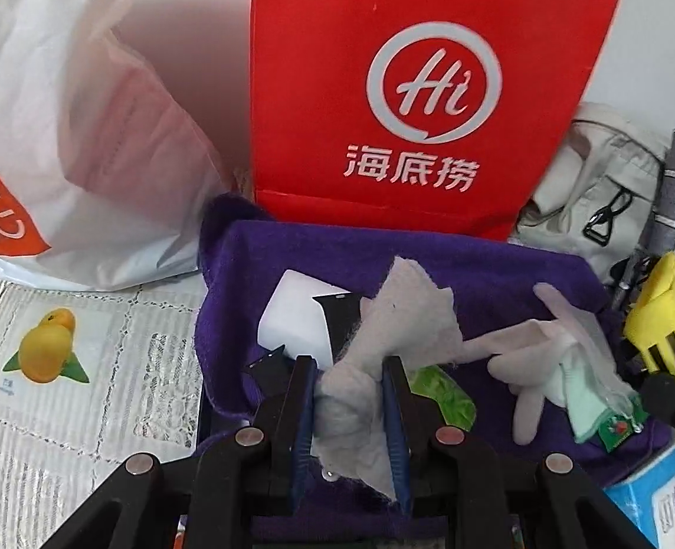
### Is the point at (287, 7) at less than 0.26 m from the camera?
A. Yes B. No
A

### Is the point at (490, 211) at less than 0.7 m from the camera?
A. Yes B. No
A

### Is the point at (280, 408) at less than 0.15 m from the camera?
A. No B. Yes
B

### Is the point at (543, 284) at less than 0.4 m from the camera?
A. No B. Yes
B

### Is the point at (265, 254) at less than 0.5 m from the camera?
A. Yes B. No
A

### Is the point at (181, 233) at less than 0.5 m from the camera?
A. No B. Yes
B

